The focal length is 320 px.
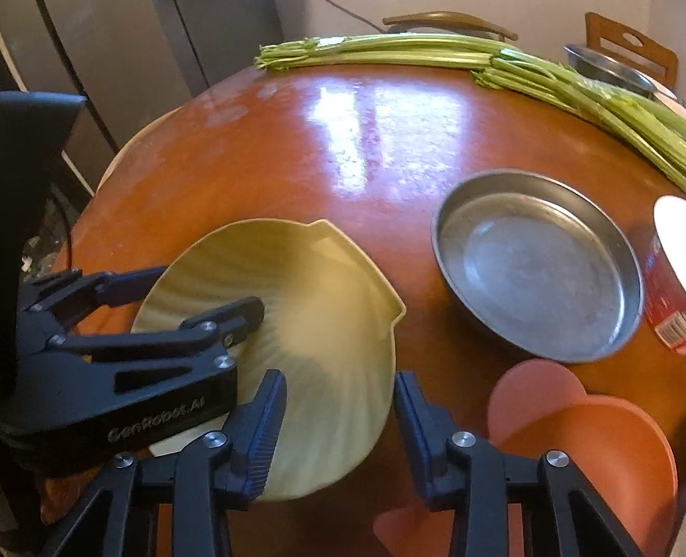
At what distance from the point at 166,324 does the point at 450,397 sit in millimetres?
155

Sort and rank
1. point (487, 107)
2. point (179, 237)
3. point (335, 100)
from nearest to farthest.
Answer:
point (179, 237)
point (487, 107)
point (335, 100)

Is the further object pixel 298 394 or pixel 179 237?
pixel 179 237

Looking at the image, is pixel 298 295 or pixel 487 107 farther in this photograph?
pixel 487 107

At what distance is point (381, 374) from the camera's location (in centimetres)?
12.9

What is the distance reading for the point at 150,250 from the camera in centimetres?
23.1

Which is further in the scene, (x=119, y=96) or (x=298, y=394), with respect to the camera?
(x=119, y=96)

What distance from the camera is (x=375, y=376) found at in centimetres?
13.2

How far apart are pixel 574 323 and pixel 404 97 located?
0.294m

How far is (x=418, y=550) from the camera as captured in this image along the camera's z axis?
8.1 cm

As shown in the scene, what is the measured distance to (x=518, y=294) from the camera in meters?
0.159

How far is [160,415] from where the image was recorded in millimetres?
79

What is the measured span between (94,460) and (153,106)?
1012mm

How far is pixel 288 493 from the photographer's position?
0.099 metres

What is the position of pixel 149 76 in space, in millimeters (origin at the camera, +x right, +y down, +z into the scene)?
(-538, -575, 636)

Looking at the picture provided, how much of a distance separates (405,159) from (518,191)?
94mm

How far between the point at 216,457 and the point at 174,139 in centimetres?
42.0

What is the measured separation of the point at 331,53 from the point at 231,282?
1.384 ft

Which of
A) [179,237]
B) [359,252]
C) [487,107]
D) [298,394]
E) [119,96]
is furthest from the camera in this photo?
[119,96]

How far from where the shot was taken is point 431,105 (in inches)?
11.76

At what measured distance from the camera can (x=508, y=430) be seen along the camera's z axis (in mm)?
99

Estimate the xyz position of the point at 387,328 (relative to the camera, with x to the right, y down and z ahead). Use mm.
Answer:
(20, 22, 142)

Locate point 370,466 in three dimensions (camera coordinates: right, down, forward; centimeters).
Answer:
(1.2, 8.3, 12.4)
